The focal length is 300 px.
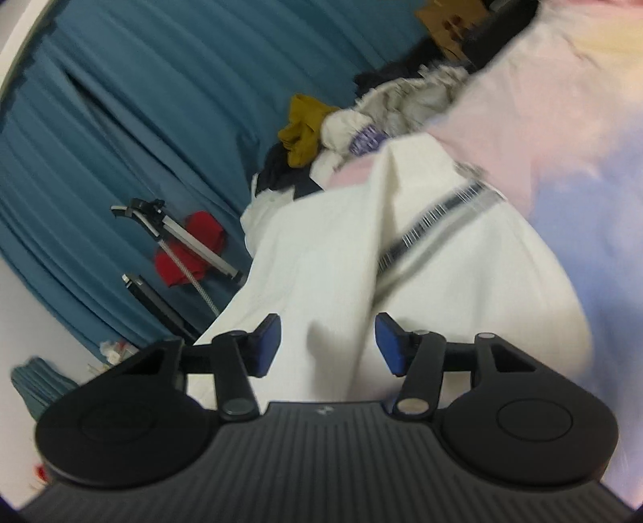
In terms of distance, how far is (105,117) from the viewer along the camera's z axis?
109.1 cm

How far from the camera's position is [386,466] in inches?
1.69

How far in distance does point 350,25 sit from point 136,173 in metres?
1.26

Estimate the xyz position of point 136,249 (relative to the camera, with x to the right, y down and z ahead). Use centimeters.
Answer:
(-101.7, -1.9, 136.5)

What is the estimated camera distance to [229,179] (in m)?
1.31

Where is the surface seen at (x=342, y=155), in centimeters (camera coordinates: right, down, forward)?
(4.7, -29.4, 86.4)

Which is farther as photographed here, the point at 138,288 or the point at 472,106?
the point at 138,288

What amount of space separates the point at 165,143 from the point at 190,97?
9.91 inches

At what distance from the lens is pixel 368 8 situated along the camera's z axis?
106.3cm

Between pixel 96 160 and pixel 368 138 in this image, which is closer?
pixel 368 138

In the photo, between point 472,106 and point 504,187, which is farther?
point 472,106

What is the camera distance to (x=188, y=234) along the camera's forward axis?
3.753 feet

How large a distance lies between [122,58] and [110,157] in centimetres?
52.2

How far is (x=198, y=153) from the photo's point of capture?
1.24 meters

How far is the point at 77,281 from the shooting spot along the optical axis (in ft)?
4.50

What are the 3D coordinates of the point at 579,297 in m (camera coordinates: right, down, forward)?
(0.152, 0.027, 0.130)

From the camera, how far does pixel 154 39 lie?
3.155ft

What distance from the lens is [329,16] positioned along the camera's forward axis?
3.486 ft

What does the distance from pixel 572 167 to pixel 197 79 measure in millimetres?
1414

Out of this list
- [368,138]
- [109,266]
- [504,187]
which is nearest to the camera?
[504,187]

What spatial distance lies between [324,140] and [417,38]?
0.89 meters

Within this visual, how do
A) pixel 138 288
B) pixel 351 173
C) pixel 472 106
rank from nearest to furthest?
pixel 472 106
pixel 351 173
pixel 138 288

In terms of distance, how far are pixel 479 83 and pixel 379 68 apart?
3.507 feet
